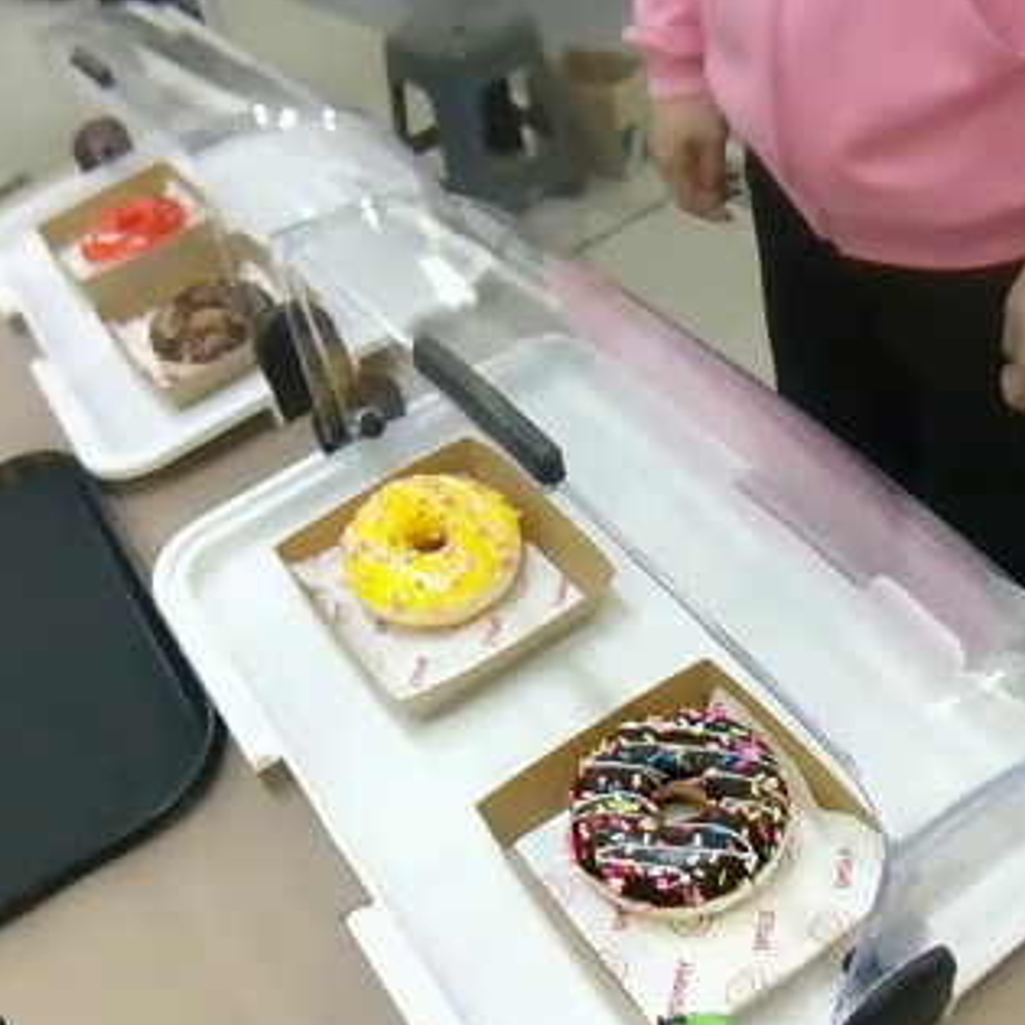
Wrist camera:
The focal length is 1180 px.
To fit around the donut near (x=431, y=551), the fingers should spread 9.3 cm.
